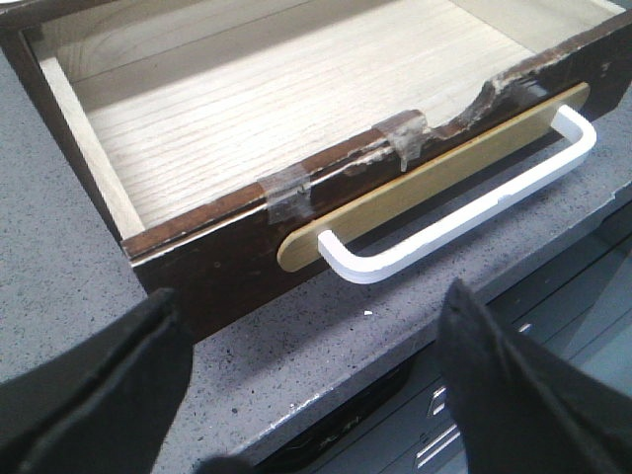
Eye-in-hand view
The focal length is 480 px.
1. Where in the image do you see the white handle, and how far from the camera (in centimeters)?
(468, 215), 22.2 cm
